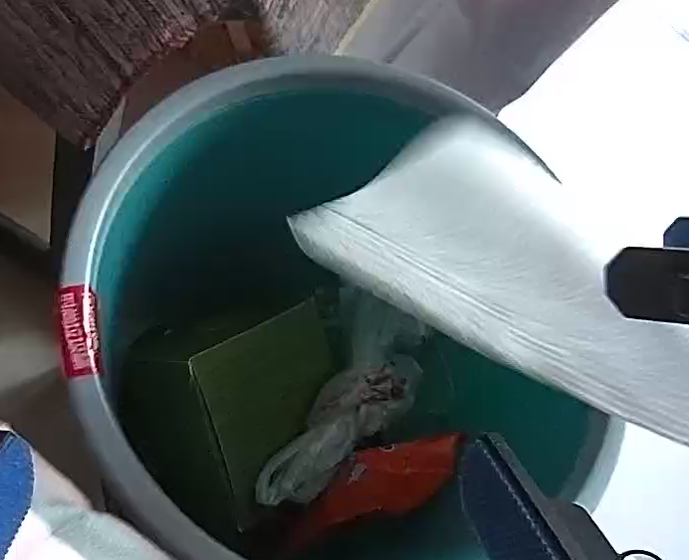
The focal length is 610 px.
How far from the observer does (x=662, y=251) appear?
143mm

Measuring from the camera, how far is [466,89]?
474 millimetres

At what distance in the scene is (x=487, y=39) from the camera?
0.46m

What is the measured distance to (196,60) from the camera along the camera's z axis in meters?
0.26

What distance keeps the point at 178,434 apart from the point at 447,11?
1.091ft

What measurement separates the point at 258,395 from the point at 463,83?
1.013 ft

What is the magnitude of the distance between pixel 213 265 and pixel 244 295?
0.03m

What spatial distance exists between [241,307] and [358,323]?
2.85 inches

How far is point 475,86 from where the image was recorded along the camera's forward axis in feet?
1.56

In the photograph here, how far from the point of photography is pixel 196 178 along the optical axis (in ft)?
0.89

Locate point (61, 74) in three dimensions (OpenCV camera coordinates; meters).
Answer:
(-0.127, -0.096, 0.249)

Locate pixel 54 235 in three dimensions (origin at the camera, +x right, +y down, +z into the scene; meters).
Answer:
(-0.260, -0.041, 0.507)

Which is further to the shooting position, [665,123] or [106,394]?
[665,123]

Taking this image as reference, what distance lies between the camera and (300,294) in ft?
1.16

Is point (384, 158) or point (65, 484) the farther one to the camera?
point (384, 158)

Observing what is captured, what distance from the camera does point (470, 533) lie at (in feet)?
0.82

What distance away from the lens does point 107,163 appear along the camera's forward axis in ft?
0.68

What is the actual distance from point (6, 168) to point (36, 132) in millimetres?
62

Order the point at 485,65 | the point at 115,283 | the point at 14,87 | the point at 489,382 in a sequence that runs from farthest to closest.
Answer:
the point at 485,65 → the point at 489,382 → the point at 14,87 → the point at 115,283

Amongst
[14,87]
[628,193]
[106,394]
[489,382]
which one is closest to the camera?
[106,394]

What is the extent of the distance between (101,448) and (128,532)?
0.04m

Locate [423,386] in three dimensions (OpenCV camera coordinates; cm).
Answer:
(4.8, 6.3, 36.3)

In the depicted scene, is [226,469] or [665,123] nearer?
[226,469]
